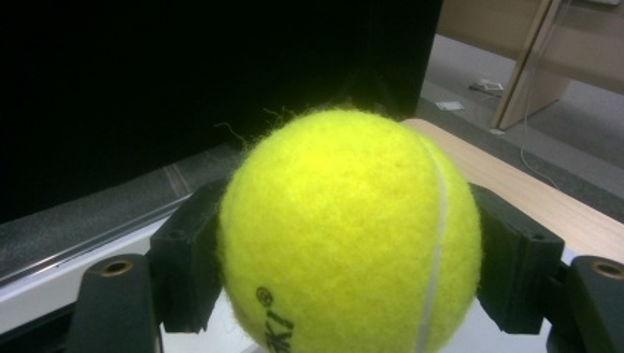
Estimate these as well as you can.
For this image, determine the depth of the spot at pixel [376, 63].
138.5 cm or so.
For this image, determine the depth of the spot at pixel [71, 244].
111.6 cm or so.
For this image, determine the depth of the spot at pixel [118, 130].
103.6 cm or so.
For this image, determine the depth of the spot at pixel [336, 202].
6.3 cm or so.
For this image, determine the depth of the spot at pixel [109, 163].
108.9 cm or so.
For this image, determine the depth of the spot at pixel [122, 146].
107.8 cm or so.
